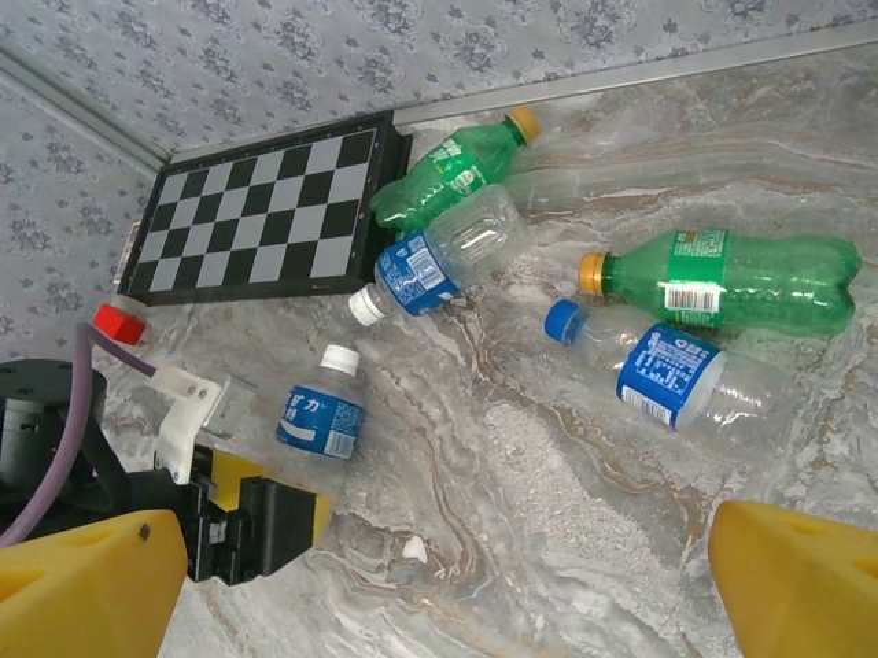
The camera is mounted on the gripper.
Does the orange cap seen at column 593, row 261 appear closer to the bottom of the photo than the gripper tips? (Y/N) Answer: N.
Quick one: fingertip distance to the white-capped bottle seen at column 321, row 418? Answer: I'd put it at 0.342 metres.
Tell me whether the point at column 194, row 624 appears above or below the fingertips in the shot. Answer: The point at column 194, row 624 appears below the fingertips in the shot.
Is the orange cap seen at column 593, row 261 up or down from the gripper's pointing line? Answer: In the gripper frame, pointing straight at the orange cap seen at column 593, row 261 requires the gripper to move down.
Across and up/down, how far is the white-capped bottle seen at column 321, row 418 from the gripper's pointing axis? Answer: It's 0.093 metres to the left and 0.171 metres down.
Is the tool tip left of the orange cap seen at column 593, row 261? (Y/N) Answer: Y
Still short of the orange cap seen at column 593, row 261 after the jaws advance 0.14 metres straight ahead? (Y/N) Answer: Y
